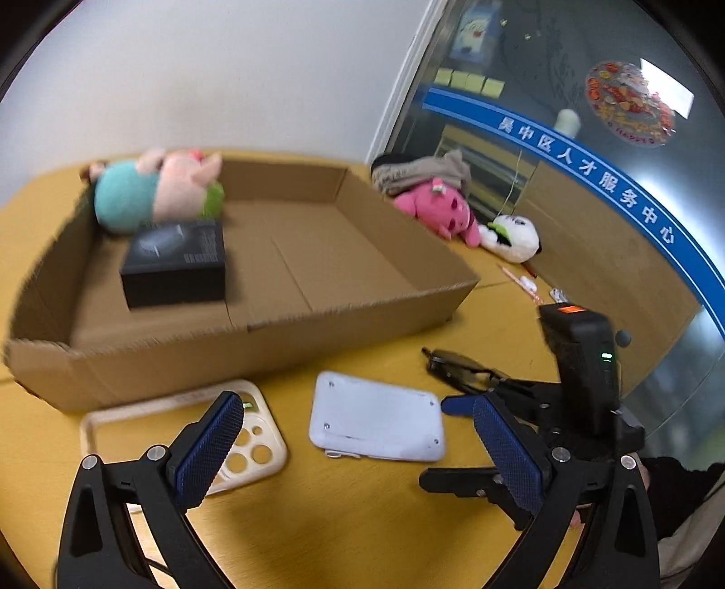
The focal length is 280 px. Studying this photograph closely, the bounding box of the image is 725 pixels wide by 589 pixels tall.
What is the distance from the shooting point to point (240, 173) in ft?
1.26

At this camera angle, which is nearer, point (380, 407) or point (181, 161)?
point (380, 407)

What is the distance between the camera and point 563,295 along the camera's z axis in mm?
634

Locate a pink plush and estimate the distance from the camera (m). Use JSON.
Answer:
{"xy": [437, 211], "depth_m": 0.580}

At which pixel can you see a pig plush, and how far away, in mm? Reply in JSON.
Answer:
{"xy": [157, 190], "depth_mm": 245}

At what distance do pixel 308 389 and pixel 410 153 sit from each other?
1.15 metres

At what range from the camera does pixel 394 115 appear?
0.94m

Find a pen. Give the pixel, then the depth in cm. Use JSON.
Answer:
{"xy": [516, 280], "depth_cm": 59.1}

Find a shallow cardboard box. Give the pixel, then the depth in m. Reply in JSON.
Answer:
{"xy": [150, 358], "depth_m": 0.118}

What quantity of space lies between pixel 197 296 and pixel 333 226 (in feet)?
0.94

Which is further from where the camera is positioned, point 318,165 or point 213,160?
point 318,165

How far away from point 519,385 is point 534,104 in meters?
0.94

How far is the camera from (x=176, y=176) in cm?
25.5

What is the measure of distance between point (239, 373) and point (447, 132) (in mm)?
1112

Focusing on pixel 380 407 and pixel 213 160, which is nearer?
pixel 380 407

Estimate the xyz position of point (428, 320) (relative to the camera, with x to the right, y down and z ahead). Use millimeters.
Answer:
(80, 9, 309)

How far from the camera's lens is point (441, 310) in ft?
0.98

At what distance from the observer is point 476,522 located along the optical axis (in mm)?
164

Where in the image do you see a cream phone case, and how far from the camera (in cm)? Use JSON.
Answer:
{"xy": [273, 446], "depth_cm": 17.1}

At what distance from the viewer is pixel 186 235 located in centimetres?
22.9

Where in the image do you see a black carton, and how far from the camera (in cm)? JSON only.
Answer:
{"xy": [175, 265], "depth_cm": 19.5}

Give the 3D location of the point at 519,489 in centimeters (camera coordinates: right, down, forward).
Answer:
(5.0, 5.5, 6.3)

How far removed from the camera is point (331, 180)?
487mm
